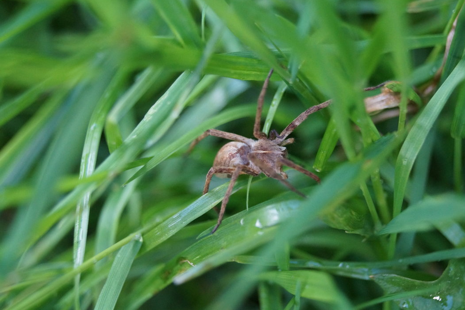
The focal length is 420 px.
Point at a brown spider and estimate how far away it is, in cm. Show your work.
Pixel: (255, 152)
Edges: (202, 189), (330, 101)
Size in the image = √((330 − 202)² + (189 − 101)²) = 155 px
True size ≈ 3.2 cm
Distance from the camera = focal length × true size ÷ size in the image = 420 × 3.2 ÷ 155 = 8.7 cm
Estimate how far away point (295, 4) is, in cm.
10.6
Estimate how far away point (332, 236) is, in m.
0.09
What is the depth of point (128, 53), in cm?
5.0
